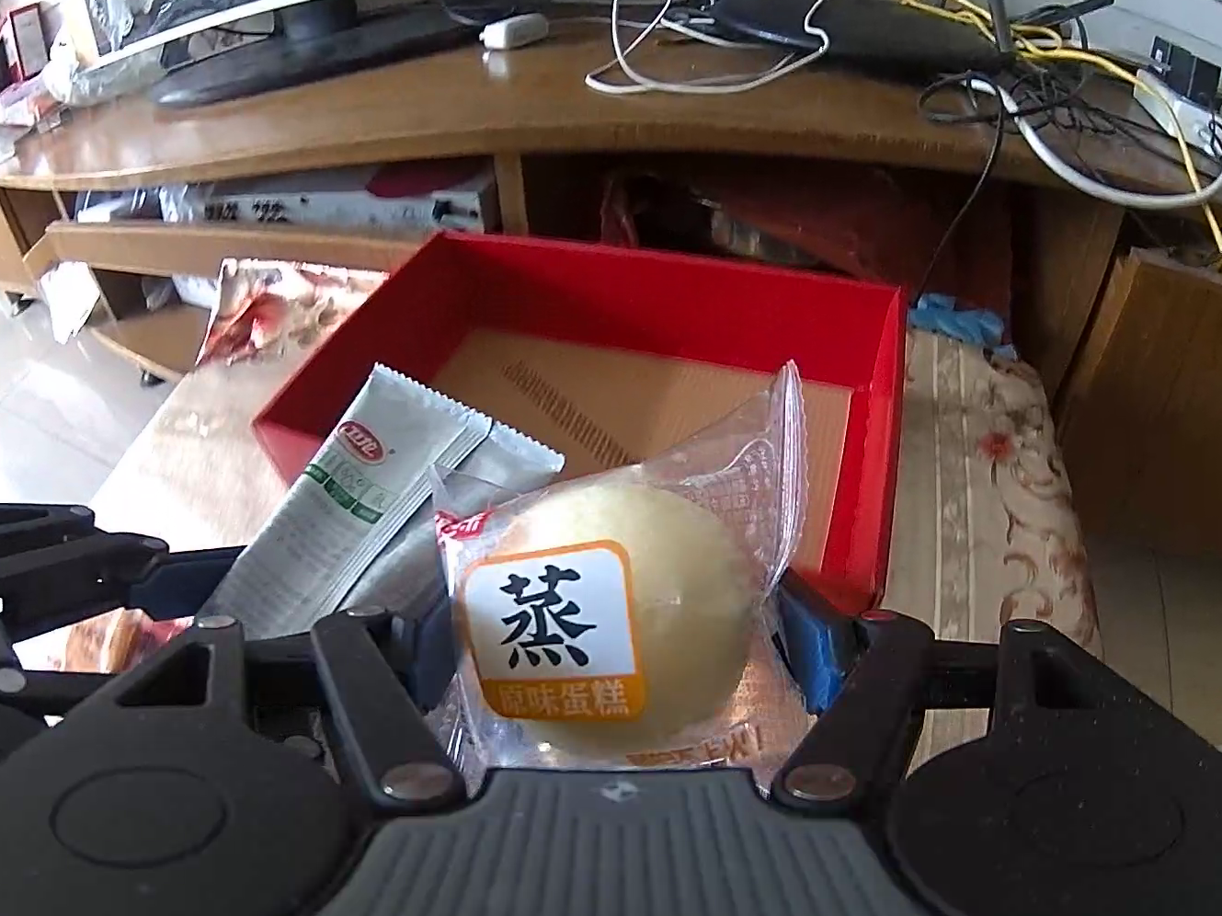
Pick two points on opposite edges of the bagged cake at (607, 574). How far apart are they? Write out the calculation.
True size ~ 5.7 cm
Edge pixels: (447, 580), (784, 568)
Apparent size = sqrt((784 - 447)**2 + (580 - 568)**2) = 337 px
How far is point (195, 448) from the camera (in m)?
0.376
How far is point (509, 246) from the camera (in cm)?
39.4
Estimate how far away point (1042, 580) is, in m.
0.271
